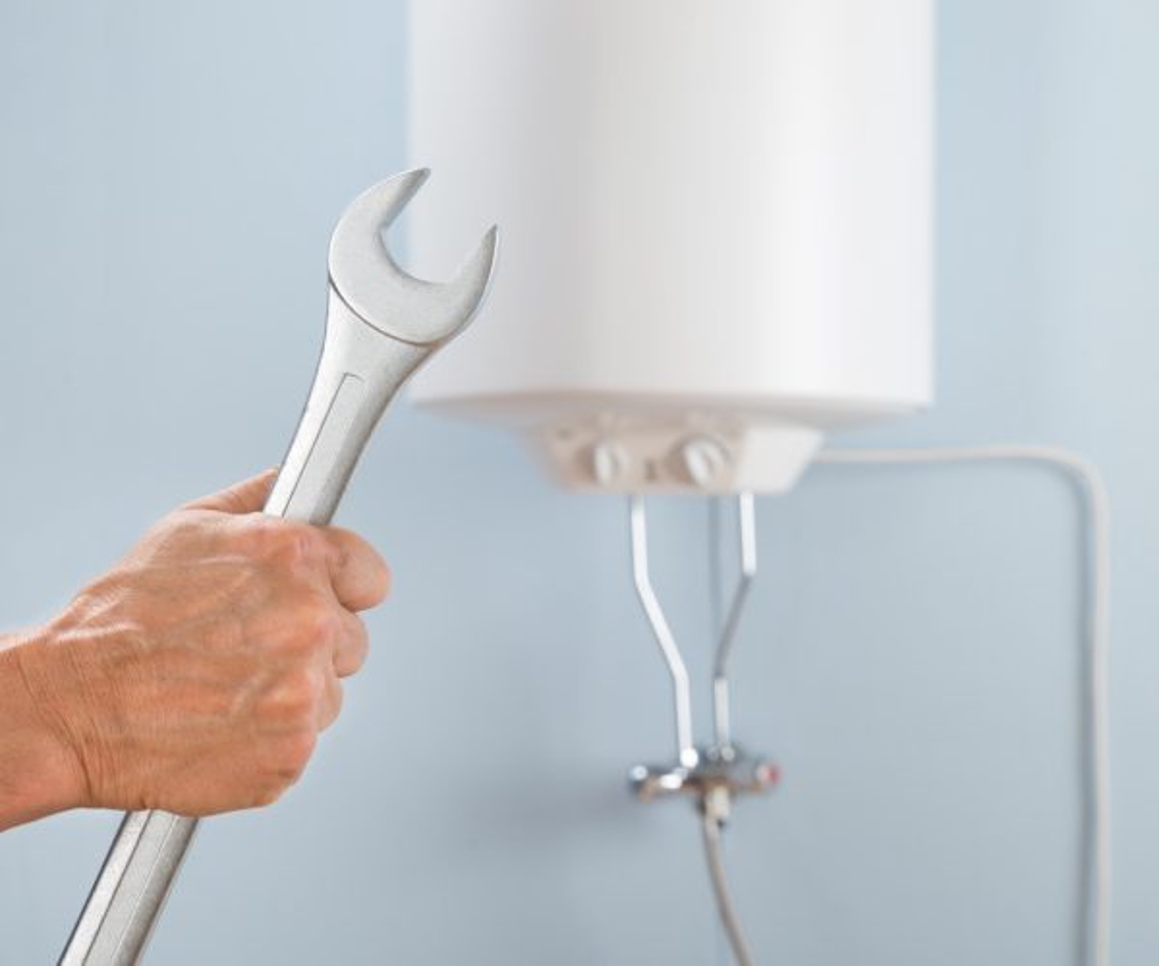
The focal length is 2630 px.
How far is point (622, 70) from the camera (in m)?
1.350
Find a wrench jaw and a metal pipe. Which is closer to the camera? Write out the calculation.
Wrench jaw: at (393, 283), depth ~ 100.6 cm
Metal pipe: at (661, 634), depth ~ 168.0 cm
Depths: 100.6 < 168.0
Closer to the camera: wrench jaw
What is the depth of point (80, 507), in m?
1.698
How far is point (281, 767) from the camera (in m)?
0.990
